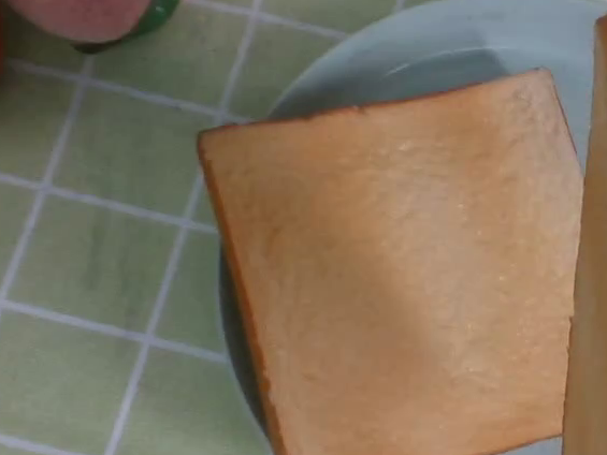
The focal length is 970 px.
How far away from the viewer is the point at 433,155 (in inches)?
11.43

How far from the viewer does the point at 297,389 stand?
0.870 feet

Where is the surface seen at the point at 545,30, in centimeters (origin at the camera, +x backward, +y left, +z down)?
(-33.1, -8.2, -6.7)

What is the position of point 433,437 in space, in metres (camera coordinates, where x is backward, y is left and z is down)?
(-0.257, -0.035, 0.056)

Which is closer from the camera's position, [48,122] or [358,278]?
[358,278]

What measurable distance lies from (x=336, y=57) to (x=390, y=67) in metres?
0.021

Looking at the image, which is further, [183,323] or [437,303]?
[183,323]

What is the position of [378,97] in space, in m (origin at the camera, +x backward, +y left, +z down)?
(-0.329, -0.025, -0.044)

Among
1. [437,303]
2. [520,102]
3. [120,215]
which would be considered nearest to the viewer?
[437,303]

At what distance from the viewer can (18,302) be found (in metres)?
0.318

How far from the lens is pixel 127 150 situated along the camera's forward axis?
1.096 feet

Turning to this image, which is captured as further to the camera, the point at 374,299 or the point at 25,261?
the point at 25,261

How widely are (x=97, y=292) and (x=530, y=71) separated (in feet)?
0.514

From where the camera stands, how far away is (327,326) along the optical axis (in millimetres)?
271

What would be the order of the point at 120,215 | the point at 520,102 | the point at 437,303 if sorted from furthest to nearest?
1. the point at 120,215
2. the point at 520,102
3. the point at 437,303

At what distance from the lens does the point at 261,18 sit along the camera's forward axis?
34.9 centimetres

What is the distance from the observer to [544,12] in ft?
1.074

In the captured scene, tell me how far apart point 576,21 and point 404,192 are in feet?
0.315

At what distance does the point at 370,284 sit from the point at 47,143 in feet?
0.429

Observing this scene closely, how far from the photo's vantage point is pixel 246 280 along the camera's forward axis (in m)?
0.278

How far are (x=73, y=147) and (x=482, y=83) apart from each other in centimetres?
13.8

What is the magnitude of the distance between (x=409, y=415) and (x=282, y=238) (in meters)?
0.063

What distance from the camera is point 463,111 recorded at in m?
0.298
